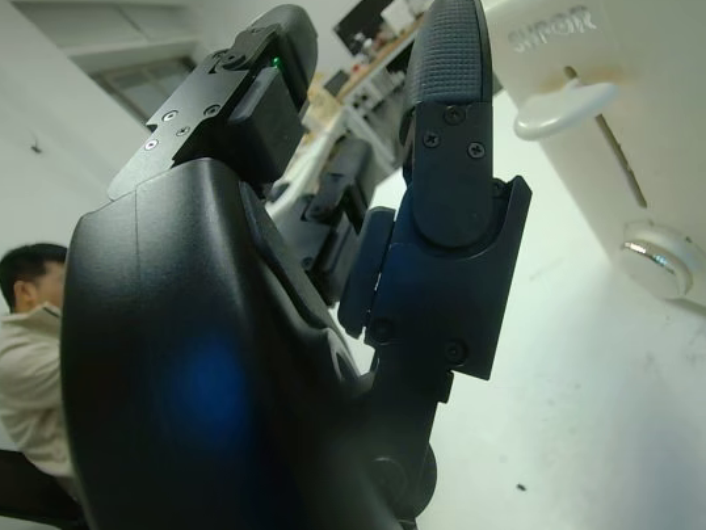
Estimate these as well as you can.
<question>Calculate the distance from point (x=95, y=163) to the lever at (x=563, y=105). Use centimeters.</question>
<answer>Around 268.7 cm.</answer>
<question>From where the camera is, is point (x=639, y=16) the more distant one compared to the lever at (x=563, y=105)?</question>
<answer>No.</answer>
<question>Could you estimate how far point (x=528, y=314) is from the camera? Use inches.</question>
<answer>Around 9.2 in.</answer>
